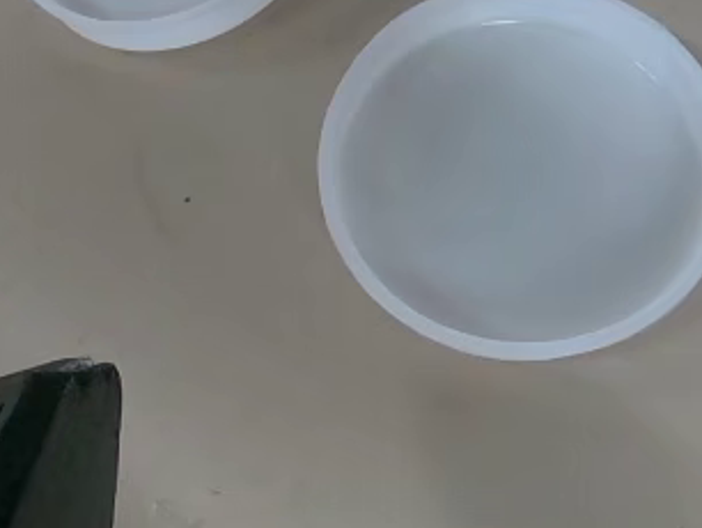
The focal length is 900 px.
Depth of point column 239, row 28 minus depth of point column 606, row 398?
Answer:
4.0 cm
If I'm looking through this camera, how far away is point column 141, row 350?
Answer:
15.9 cm
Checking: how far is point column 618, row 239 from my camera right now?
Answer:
15.0 cm
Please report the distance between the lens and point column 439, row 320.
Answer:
14.9 cm
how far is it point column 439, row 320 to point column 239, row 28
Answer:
7.4 cm
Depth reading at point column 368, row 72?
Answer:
16.3 cm
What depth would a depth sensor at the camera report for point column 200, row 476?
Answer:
14.9 cm
